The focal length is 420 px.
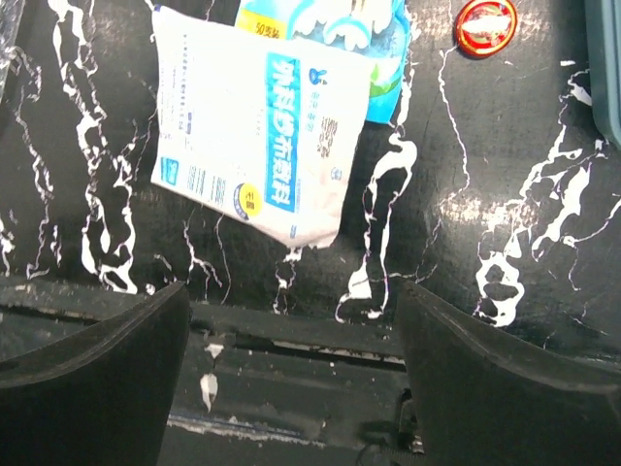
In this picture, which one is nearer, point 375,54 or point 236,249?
point 375,54

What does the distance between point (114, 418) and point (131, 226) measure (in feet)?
0.633

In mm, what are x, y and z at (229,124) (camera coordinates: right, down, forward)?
(-40, -52, 204)

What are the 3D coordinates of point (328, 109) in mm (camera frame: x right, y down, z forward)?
(8, -53, 183)

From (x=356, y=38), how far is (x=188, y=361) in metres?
0.227

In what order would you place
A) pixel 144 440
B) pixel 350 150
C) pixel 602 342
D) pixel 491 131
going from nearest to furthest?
1. pixel 144 440
2. pixel 350 150
3. pixel 491 131
4. pixel 602 342

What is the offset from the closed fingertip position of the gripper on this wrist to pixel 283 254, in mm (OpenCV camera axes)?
(-9, -8, 100)

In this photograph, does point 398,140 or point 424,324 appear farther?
point 398,140

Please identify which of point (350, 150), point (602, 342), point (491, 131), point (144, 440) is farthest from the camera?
point (602, 342)

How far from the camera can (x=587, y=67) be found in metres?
0.196

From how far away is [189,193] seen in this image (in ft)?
0.743

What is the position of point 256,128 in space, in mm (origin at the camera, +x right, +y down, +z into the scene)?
(-26, -50, 200)

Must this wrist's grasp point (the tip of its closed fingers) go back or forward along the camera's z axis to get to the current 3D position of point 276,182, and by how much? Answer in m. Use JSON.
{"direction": "forward", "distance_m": 0.057}

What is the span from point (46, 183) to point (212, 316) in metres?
0.136

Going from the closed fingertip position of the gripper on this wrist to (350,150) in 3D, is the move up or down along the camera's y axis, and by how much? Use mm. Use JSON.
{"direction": "up", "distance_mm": 56}

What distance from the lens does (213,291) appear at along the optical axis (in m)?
0.264

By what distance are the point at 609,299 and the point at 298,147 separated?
18.2 centimetres

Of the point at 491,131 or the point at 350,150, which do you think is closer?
the point at 350,150

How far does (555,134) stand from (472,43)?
0.198 feet

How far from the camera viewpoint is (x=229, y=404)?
290 mm

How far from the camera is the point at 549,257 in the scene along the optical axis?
0.733 feet

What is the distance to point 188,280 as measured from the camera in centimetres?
26.5

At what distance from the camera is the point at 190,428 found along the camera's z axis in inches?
11.70

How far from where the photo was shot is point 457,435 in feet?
0.309

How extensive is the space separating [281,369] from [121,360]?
0.196m

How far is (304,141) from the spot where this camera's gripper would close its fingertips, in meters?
0.077

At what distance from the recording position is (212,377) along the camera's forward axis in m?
0.286
